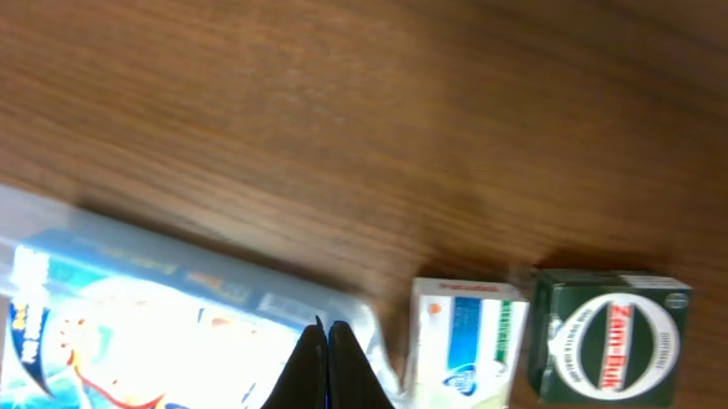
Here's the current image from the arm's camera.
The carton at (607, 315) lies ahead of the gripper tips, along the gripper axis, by 8.2cm.
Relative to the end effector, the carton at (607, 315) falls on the right.
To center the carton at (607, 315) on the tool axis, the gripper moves 13.4cm right and 5.5cm down.
